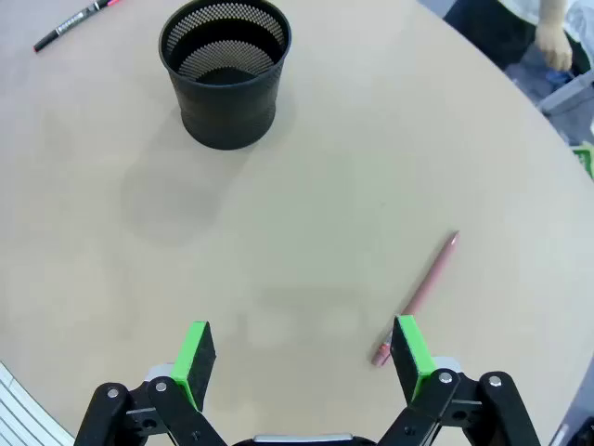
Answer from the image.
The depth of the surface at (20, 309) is 22.1 centimetres.
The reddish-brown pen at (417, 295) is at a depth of 27.5 centimetres.
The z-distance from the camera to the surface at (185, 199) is 25.9 centimetres.
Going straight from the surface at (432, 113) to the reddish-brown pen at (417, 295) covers 18.0 centimetres.
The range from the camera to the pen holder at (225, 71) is 27.1 centimetres.
